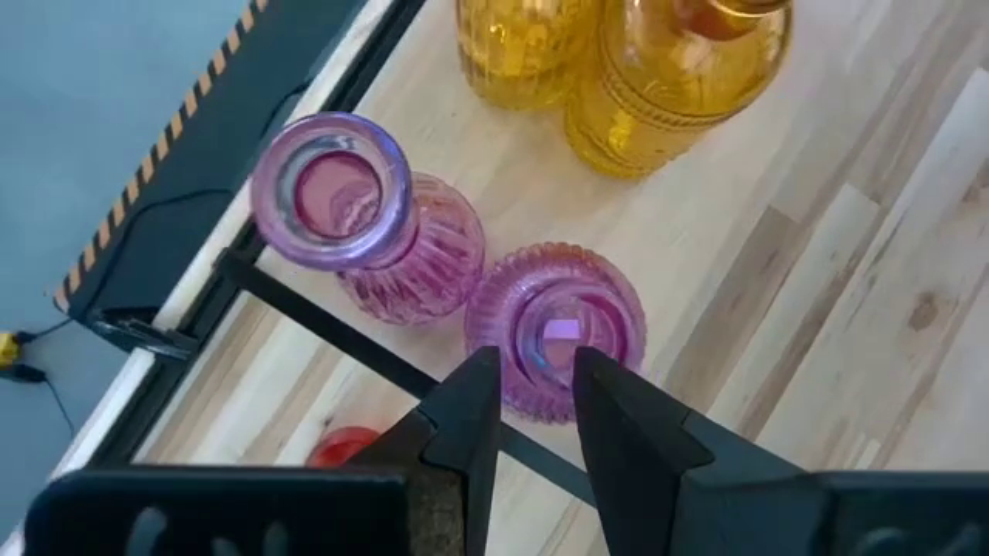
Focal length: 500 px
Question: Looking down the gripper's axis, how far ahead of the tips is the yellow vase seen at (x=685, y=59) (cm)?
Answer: Close to 7.6 cm.

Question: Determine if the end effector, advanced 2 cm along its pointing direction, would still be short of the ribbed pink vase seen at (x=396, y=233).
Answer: No.

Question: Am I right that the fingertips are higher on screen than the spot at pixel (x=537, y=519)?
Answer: Yes.

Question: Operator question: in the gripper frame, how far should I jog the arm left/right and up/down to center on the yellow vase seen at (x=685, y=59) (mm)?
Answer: Aligning the claw with the yellow vase seen at (x=685, y=59) in gripper coordinates takes 49 mm right and 68 mm up.

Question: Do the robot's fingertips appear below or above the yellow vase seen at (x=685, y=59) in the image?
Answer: In the image, the robot's fingertips are below the yellow vase seen at (x=685, y=59).

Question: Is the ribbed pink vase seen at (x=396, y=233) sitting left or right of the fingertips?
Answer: The answer is left.

